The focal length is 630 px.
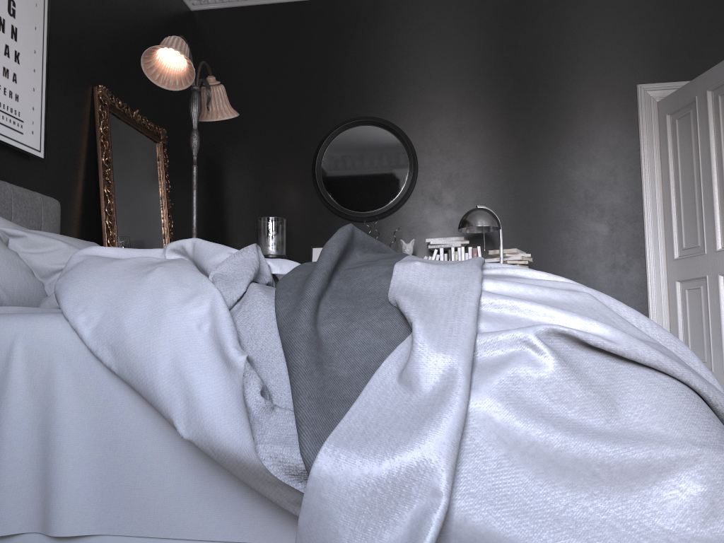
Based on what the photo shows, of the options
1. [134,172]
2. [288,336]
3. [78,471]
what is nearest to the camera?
[288,336]

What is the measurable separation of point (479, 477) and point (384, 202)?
4.38 m

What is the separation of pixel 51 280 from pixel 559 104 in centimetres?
421

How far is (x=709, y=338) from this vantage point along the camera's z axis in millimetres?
4552

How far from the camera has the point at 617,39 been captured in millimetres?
5223

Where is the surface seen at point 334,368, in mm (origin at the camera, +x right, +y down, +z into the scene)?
(-55, 170, 1267)

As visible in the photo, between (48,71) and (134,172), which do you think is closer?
(48,71)

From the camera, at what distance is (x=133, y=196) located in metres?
4.48

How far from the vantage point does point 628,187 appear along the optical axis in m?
5.12

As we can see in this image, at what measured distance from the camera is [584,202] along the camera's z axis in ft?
16.9

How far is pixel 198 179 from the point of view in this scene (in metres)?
5.66

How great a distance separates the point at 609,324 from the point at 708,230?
148 inches

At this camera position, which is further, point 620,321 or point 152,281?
point 152,281

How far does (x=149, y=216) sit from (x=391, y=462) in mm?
4050

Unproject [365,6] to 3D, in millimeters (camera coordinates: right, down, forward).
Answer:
(28, -2466, 5560)

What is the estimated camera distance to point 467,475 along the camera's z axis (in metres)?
1.11

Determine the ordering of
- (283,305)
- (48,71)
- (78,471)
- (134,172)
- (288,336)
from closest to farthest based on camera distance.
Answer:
(288,336) < (283,305) < (78,471) < (48,71) < (134,172)

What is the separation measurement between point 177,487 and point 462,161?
14.2ft

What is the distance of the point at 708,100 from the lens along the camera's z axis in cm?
452

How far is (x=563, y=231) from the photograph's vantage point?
5.16 metres

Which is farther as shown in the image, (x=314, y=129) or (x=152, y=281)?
(x=314, y=129)

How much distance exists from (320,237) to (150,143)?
1.57 m

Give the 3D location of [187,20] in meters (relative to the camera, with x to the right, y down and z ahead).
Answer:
(-1.59, -2.40, 5.71)
